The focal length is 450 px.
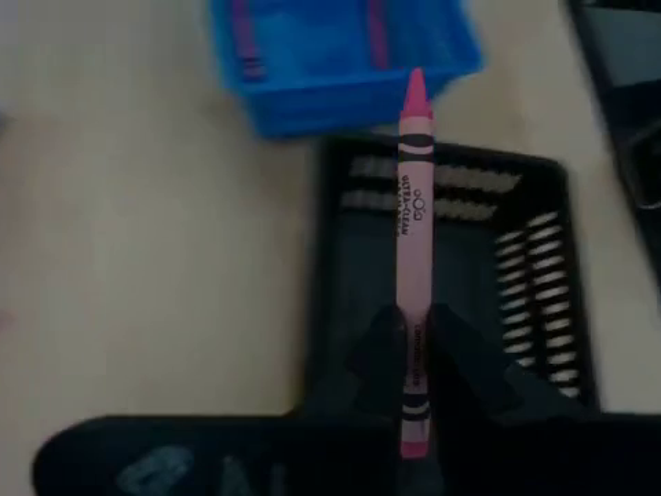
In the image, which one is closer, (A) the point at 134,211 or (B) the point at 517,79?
(A) the point at 134,211

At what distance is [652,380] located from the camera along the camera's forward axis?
8.54 inches

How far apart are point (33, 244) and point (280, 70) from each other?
144mm

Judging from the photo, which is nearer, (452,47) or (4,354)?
(4,354)

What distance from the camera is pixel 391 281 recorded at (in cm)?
21.4

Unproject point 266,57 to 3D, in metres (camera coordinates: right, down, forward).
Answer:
(-0.034, -0.104, 0.248)

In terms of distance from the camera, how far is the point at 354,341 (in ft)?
0.669

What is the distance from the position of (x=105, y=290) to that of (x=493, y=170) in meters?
0.177

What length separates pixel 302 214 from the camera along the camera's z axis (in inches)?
8.77

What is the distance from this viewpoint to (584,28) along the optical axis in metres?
0.291

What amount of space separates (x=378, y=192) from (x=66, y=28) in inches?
7.11

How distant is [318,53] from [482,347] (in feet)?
0.719

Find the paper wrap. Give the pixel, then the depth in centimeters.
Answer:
[412, 310], 10.3 centimeters

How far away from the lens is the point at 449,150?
18.6 cm

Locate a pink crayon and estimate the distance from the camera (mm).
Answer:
(412,222), 107 mm

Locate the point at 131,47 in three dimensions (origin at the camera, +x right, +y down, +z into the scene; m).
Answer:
(-0.102, -0.104, 0.240)

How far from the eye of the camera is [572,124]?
26.3 cm

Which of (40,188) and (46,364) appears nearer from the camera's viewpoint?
(46,364)

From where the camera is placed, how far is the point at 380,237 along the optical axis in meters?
0.220
